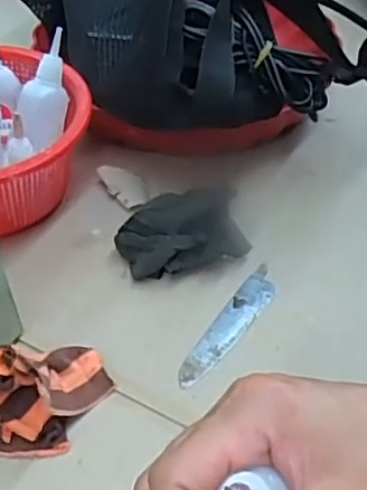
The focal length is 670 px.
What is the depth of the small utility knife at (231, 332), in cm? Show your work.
Edge pixels: (267, 279), (180, 387)
Actual span parallel to the image plane ≈ 8.5 cm
Span in the image = √((267 - 180)² + (387 - 279)²) = 139 px
Distance = focal length · actual span / span in the image = 670 · 8.5 / 139 = 41.0 cm
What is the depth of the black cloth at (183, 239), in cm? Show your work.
Edge pixels: (116, 250), (230, 217)
Actual span parallel to the image plane ≈ 7.9 cm
Span in the image = √((230 - 116)² + (250 - 217)²) = 119 px
Distance = focal length · actual span / span in the image = 670 · 7.9 / 119 = 44.5 cm
